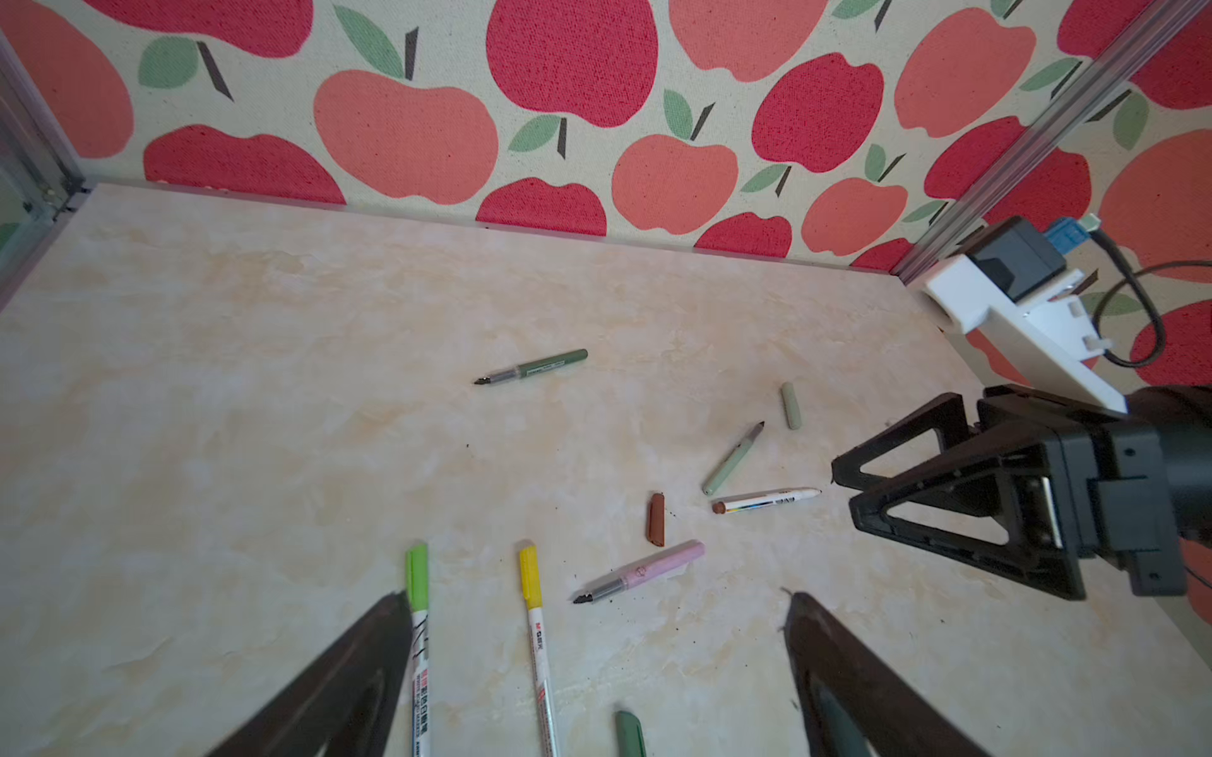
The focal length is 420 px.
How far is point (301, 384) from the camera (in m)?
0.355
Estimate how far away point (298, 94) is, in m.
0.428
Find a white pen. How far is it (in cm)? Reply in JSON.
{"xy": [789, 495], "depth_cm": 42.0}
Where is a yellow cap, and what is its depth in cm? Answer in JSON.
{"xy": [528, 558], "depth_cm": 31.8}
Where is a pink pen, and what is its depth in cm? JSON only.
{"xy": [692, 550], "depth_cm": 36.0}
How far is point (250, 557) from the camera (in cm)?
28.0
